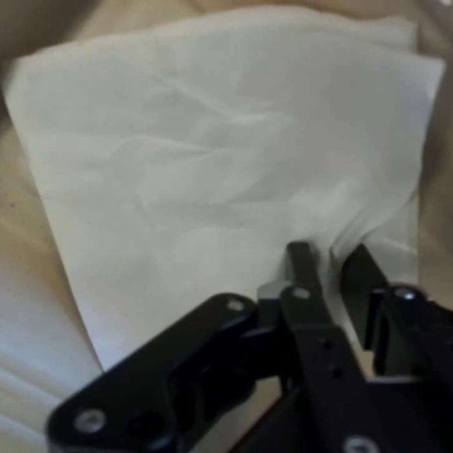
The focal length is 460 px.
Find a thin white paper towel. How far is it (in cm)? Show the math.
Position in the image: (221, 129)
Edge pixels: (48, 217), (432, 101)
Size in the image = sqrt((432 - 48)^2 + (217 - 101)^2) = 401 px
Physical size: about 12.8 cm
Distance = focal length * physical size / size in the image = 460 * 12.8 / 401 = 14.7 cm
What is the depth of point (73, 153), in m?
0.153
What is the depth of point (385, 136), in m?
0.147
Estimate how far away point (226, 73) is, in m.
0.143
